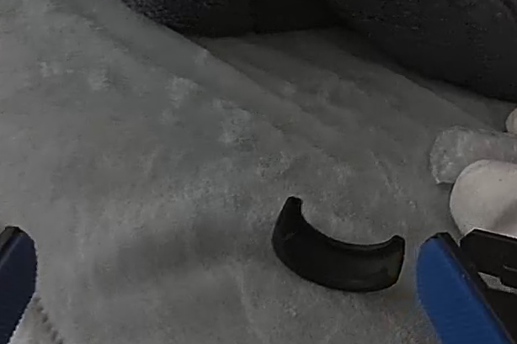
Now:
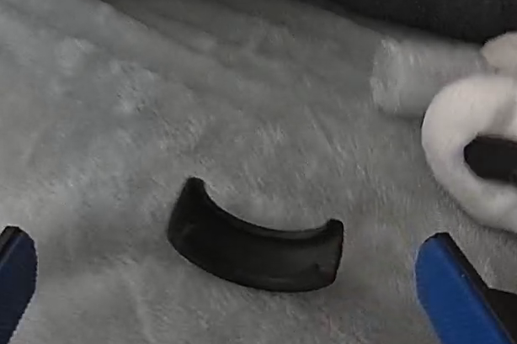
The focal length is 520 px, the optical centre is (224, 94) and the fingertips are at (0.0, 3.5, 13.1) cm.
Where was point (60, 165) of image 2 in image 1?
[177, 181]
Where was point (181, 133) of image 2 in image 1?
[273, 163]
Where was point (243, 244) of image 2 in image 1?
[324, 253]
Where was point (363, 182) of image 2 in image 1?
[414, 213]
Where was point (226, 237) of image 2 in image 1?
[312, 246]
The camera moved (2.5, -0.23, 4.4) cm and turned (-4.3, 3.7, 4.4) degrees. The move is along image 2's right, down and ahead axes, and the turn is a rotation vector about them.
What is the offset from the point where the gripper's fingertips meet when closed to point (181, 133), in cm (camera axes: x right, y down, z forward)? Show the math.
In image 1: (273, 163)
Lens distortion: small
Without the rotation = (273, 163) rotated by (4.3, -3.7, -4.4) degrees = (243, 121)
Shift in x = 243 - 181 = 62 px
Pixels from centre = 243 - 224 = 19 px
Depth = (focal length × move right - pixels from centre × move ahead) / shift = (520 × 2.5 - 19 × 4.4) / 62 = (1300 - 83.6) / 62 = 1216.4 / 62 = 19.6 cm
Right of the camera = (x - centre x) × depth / focal length = (181 - 224) × 19.6 / 520 = -1.6 cm
Down from the camera = (y - centre y) × depth / focal length = (133 - 94) × 19.6 / 520 = 1.5 cm
From the fingertips = (right, down, depth) - fingertips = (-1.6, 1.5, 19.6) - (0.0, 3.5, 13.1) = (-1.6, -2.0, 6.5) cm
Between the fingers? no
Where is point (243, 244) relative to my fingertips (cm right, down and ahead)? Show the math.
In image 1: (324, 253)
Lens distortion: too large to triangulate
Depth ≈ 15.3 cm
Right of the camera ≈ 0.6 cm
Down from the camera ≈ 4.6 cm
From the fingertips = (right, down, depth) - fingertips = (0.6, 4.6, 15.3) - (0.0, 3.5, 13.1) = (0.6, 1.1, 2.2) cm
Between the fingers? no
